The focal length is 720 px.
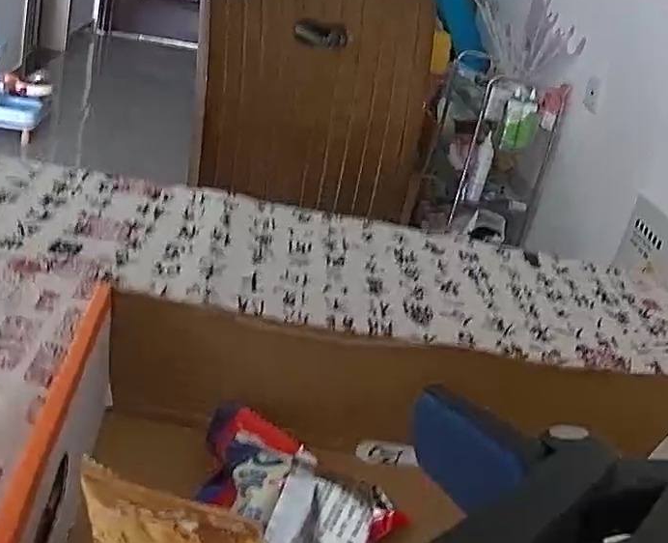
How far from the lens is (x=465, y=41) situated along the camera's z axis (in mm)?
2531

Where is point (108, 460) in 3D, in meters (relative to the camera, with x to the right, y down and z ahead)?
(-0.098, 0.086, 0.305)

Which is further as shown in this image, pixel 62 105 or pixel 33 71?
pixel 33 71

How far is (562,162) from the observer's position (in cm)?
200.6

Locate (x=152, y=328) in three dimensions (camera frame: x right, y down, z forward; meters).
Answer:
(-0.080, 0.026, 0.315)

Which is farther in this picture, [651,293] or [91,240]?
[651,293]

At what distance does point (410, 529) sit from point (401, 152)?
92.5 cm

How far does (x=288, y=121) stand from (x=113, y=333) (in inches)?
32.54

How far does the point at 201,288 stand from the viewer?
0.454 m

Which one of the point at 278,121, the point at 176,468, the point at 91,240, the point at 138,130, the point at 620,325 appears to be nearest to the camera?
the point at 176,468

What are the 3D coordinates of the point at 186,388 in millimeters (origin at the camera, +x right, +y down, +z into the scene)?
(-68, 56, 332)

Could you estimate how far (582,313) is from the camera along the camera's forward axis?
1.859ft

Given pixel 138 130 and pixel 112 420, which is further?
pixel 138 130

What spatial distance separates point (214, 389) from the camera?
333mm

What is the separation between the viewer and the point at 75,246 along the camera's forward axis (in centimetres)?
46.7

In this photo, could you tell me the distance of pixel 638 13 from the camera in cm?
163.2

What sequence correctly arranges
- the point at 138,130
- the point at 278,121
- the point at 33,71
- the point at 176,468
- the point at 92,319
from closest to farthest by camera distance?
the point at 92,319, the point at 176,468, the point at 278,121, the point at 138,130, the point at 33,71

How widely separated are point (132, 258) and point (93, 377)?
0.202 metres

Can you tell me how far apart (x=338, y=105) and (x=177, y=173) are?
62.32 inches

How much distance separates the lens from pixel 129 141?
2778 millimetres

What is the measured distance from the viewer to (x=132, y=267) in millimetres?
462

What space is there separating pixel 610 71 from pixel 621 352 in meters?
1.459

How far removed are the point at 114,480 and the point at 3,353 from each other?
181 millimetres
